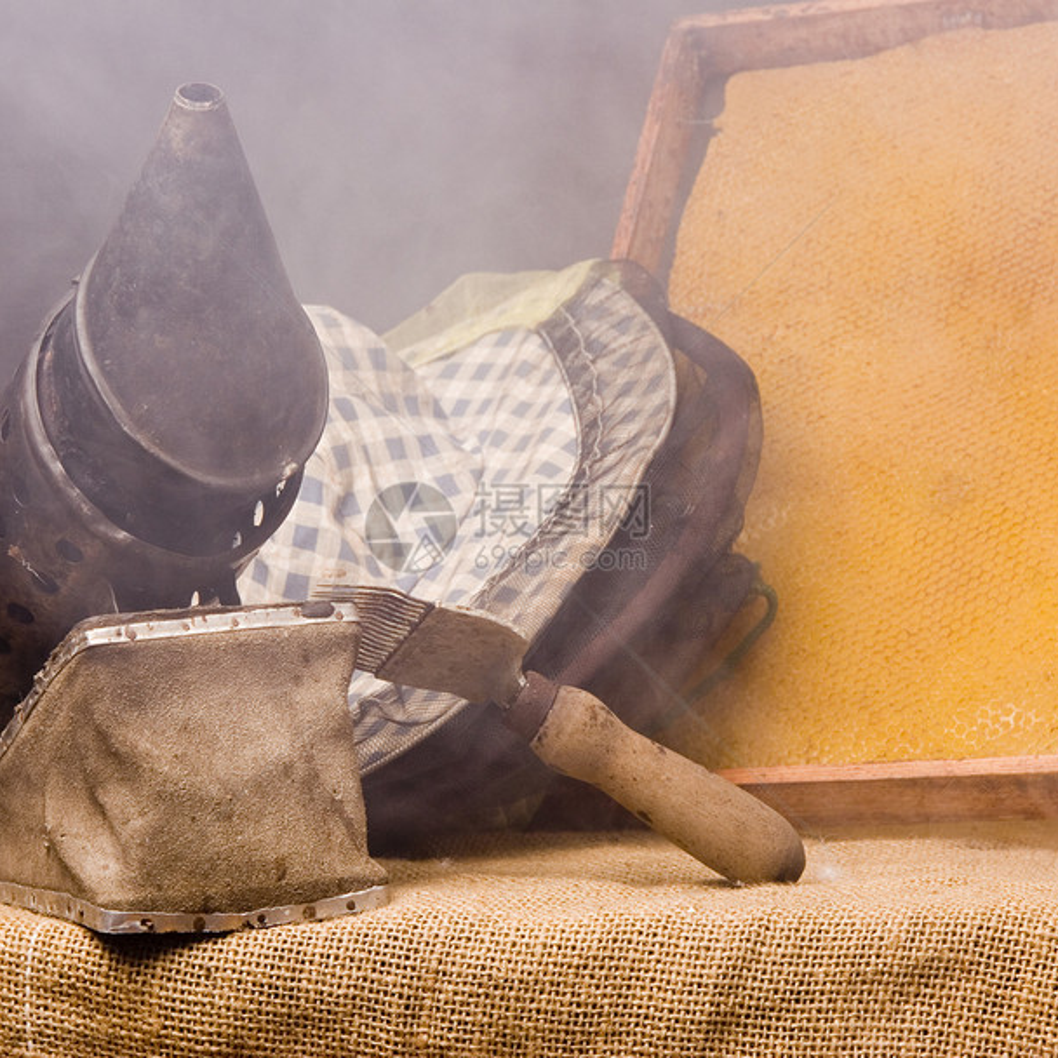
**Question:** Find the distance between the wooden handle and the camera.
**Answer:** 75.5 centimetres

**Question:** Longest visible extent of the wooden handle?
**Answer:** 12.0 centimetres

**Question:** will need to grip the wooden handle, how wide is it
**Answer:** 2.7 centimetres

